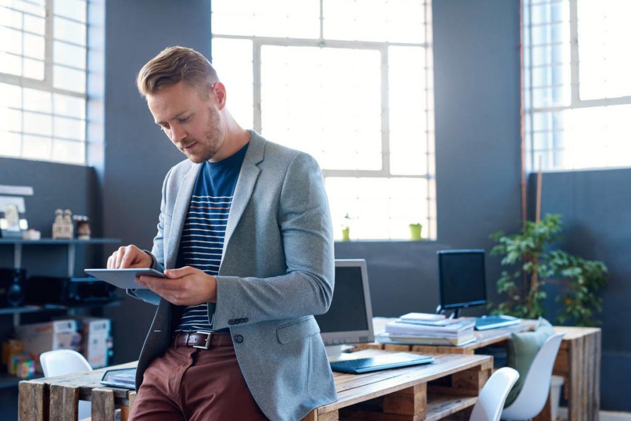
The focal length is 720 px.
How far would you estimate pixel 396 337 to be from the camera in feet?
11.5

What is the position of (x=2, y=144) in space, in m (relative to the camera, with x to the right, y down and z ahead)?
(-2.12, -0.45, 4.86)

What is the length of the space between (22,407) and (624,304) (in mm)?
4702

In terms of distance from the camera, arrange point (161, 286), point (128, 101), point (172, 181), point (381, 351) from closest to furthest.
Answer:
1. point (161, 286)
2. point (172, 181)
3. point (381, 351)
4. point (128, 101)

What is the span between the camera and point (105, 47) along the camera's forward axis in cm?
529

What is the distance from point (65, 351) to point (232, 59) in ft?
11.2

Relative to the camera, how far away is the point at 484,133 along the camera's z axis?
19.9ft

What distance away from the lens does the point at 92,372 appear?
264 cm

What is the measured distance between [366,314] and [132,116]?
303cm

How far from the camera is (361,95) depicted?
242 inches

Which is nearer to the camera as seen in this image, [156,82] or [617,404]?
[156,82]

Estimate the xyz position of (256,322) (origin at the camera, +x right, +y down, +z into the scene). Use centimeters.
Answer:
(-13, 25, 162)

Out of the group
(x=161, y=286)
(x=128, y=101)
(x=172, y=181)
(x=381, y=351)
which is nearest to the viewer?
(x=161, y=286)

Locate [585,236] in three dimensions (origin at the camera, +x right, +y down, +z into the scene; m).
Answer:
(2.18, 0.21, 5.78)

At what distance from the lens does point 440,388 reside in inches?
128

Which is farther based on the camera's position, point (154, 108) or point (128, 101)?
point (128, 101)

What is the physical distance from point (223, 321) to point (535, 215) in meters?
4.89

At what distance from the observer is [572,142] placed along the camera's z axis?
603 centimetres

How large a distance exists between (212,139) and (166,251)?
0.32m

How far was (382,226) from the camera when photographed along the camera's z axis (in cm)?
614

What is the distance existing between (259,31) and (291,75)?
447mm

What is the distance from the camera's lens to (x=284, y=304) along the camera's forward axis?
160 cm

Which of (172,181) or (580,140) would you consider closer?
(172,181)
